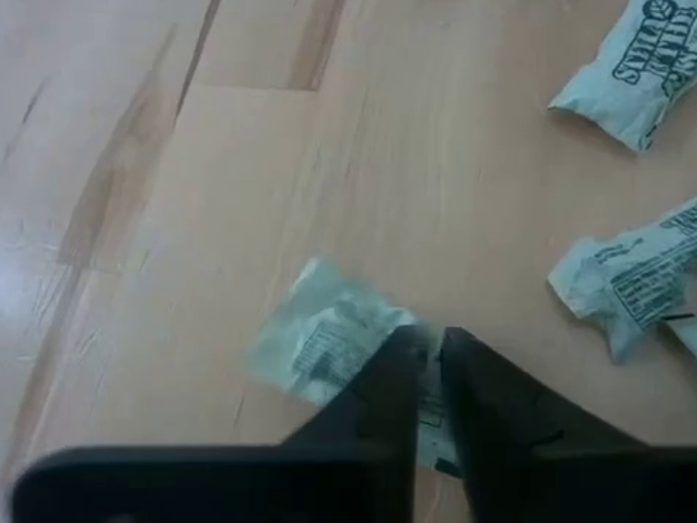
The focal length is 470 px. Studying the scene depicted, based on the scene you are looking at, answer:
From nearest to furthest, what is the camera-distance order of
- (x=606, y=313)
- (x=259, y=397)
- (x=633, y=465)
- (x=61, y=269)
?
(x=633, y=465) → (x=606, y=313) → (x=259, y=397) → (x=61, y=269)

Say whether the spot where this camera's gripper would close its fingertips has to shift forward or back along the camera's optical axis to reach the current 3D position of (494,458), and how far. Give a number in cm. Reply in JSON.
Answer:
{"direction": "back", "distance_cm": 4.2}

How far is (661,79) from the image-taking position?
0.108 m

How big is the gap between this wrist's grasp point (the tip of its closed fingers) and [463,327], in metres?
0.009

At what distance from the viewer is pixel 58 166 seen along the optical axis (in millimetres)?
155

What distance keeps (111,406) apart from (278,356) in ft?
0.159

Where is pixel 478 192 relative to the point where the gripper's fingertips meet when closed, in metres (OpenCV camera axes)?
(0.014, -0.038, 0.011)

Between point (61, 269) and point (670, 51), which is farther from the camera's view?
point (61, 269)

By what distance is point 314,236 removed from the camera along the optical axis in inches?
4.98

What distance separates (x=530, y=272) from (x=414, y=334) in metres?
0.033

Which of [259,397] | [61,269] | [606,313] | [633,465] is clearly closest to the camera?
[633,465]

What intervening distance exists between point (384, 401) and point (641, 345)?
6.7 cm

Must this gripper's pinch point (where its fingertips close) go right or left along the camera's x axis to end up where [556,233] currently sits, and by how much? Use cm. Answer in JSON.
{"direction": "right", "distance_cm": 3.1}

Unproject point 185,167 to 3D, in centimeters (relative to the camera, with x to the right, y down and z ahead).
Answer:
(-4.8, -2.8, 14.3)

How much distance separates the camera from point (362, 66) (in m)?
0.139

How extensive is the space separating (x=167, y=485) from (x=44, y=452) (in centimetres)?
11.6

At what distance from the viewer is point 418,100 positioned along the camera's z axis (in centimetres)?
13.1

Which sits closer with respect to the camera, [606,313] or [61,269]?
[606,313]

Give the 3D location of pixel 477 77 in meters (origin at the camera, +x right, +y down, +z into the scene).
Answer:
(0.036, -0.051, 0.129)

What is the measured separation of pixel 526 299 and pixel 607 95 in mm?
54

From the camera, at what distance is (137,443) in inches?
4.78

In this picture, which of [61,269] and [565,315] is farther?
[61,269]

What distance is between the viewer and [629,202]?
4.28 inches

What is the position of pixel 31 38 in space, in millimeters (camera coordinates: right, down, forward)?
(-112, -79, 176)

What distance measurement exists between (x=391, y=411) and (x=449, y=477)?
47mm

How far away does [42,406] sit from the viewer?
5.16 inches

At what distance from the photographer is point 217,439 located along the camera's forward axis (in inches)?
4.59
